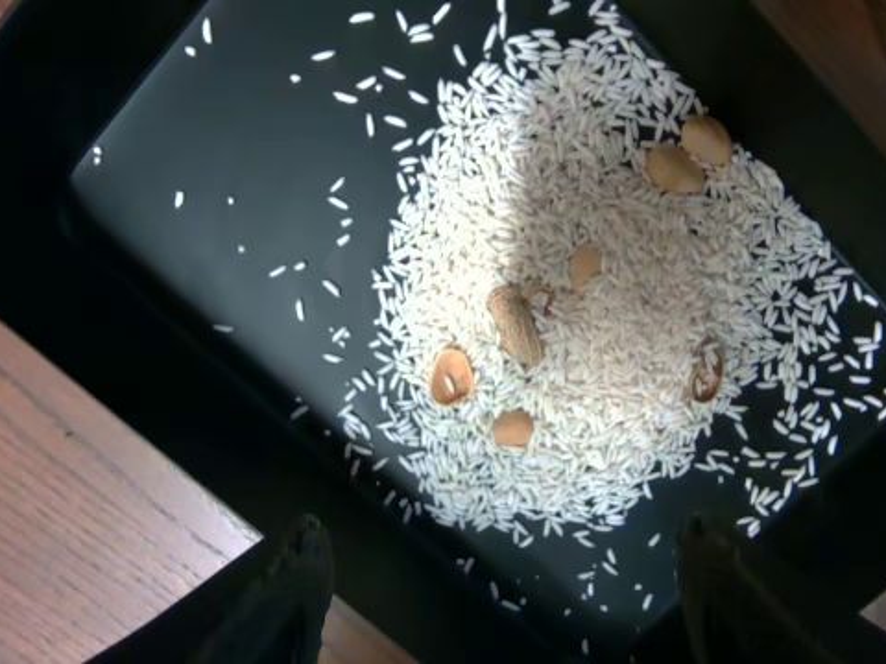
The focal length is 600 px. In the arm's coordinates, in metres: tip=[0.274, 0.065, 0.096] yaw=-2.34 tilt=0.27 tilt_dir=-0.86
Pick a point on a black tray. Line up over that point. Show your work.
Black tray: pixel (8, 233)
Spot straight below the gripper: (488, 377)
Error right in the image ≈ -0.139 m
Error up in the image ≈ 0.045 m
Image right, in the arm's axes = (cos(yaw), sin(yaw)) = (cos(-2.34), sin(-2.34)) = (-0.696, -0.718)
Image up, in the arm's axes = (-sin(yaw), cos(yaw)) = (0.718, -0.696)
Move = error right × image right + error up × image up = -0.139 × (-0.696, -0.718) + 0.045 × (0.718, -0.696) = (0.129, 0.068) m
Goal = tip + move = (0.274, 0.065) + (0.129, 0.068) = (0.403, 0.133) m
Length of the move = √(0.129² + 0.068²) = 0.146 m
Already lined up (within 0.02 m)? 0.146 ≥ 0.02, so no
